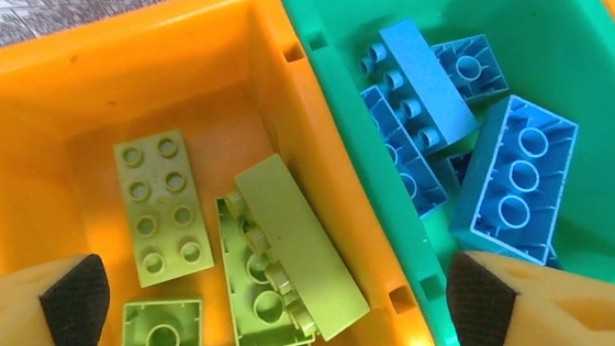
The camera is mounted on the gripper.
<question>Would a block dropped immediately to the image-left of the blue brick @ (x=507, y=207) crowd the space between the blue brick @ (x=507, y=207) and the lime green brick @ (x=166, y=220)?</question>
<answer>Yes</answer>
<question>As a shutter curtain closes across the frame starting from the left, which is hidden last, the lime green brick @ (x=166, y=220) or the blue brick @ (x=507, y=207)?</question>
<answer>The blue brick</answer>
